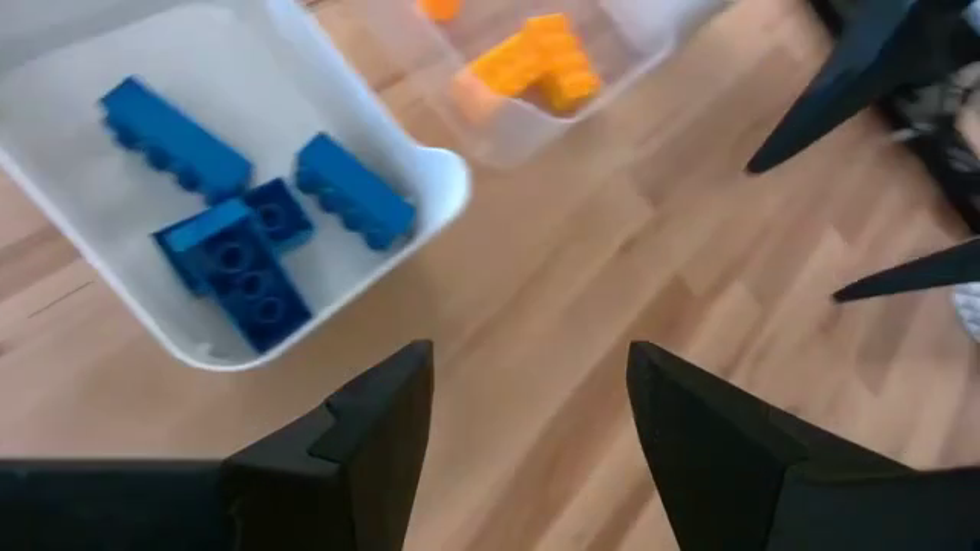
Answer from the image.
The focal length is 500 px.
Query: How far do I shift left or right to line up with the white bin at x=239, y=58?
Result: left by 15 cm
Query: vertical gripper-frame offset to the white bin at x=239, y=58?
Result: up by 8 cm
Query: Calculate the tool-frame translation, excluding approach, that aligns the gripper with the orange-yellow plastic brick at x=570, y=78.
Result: right by 4 cm / up by 7 cm
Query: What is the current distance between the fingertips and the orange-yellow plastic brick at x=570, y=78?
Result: 28 cm
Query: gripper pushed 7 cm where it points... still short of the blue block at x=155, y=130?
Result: yes
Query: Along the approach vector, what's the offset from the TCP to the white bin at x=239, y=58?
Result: 20 cm
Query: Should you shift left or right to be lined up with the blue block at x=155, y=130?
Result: left
